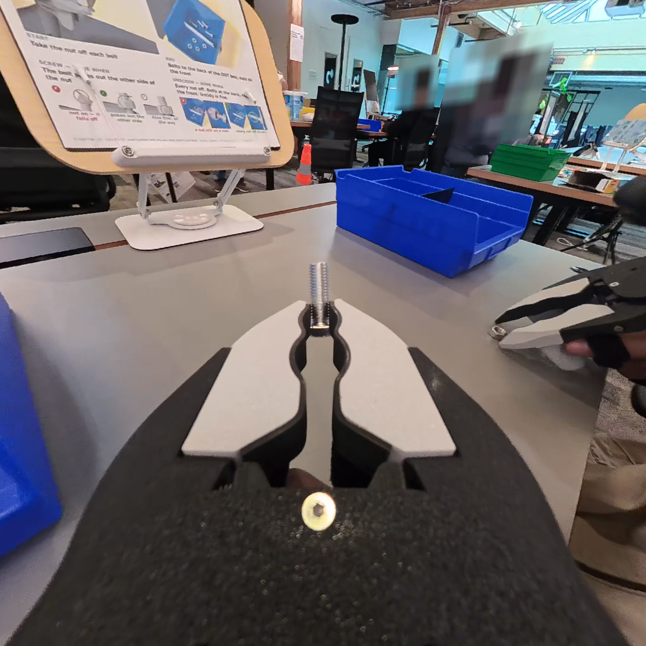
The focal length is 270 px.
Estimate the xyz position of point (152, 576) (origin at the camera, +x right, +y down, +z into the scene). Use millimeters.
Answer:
(-26, 39, 42)

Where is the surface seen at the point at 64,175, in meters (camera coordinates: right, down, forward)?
(-1.194, -0.682, 1.253)

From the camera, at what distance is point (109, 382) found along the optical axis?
0.227 m

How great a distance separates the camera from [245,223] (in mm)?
521

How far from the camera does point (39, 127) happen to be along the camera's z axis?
0.285m

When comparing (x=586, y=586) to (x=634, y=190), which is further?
(x=634, y=190)

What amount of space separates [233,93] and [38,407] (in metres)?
0.461

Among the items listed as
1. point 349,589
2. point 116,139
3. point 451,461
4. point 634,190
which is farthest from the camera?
point 116,139

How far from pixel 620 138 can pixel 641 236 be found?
233.4 centimetres

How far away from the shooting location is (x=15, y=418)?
14.6cm

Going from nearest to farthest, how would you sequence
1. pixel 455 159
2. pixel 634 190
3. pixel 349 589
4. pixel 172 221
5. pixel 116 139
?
pixel 349 589, pixel 634 190, pixel 116 139, pixel 172 221, pixel 455 159

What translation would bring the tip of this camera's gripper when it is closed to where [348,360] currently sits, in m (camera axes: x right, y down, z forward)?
(0.010, 0.022, -0.054)

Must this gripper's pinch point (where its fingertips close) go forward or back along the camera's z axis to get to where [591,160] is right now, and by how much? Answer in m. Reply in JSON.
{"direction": "forward", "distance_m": 1.832}

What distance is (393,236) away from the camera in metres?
0.466

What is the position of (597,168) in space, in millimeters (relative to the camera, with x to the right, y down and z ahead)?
(2001, -1130, 1977)

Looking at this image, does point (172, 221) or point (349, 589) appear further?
point (172, 221)

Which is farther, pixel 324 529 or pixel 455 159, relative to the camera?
pixel 455 159

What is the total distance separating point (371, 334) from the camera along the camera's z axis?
10.1 centimetres

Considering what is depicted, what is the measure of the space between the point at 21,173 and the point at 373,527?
185.1cm

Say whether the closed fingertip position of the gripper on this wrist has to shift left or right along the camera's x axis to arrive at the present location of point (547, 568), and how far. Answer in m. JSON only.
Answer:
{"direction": "right", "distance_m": 0.039}

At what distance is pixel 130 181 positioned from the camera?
3.250 m

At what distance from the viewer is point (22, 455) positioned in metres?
0.131

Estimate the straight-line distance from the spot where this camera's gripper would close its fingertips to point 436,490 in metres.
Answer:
0.101

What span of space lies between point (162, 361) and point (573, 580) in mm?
278

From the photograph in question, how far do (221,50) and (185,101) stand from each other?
0.343 feet

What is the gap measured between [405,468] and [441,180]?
2.098 feet

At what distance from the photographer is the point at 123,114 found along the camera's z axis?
12.84 inches
